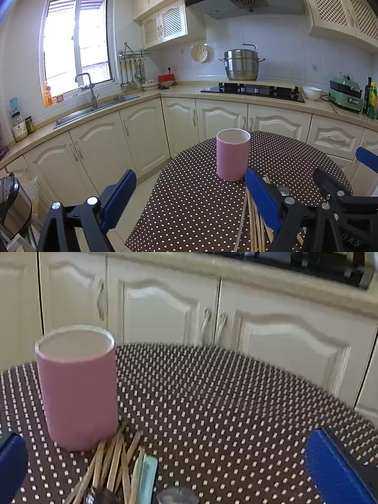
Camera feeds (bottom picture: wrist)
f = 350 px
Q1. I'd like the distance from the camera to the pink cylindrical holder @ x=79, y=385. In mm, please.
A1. It's roughly 320 mm from the lens.

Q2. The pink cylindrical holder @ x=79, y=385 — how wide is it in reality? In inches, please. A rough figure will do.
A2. About 3 in, judging by the image.

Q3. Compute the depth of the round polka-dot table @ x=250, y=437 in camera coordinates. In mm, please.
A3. About 384 mm.

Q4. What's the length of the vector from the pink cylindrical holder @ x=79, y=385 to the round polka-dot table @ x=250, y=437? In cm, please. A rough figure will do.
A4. It's about 20 cm.

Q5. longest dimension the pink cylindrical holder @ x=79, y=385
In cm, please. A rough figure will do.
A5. Around 13 cm long.

